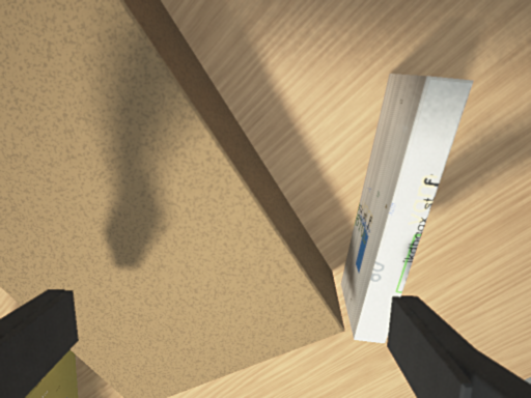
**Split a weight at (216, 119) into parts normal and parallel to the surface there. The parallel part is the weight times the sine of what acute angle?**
90 degrees

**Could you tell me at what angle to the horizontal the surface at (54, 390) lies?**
90 degrees

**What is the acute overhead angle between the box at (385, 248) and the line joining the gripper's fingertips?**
86 degrees

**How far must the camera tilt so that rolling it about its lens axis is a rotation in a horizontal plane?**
24 degrees

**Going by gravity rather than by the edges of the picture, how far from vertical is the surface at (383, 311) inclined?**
90 degrees

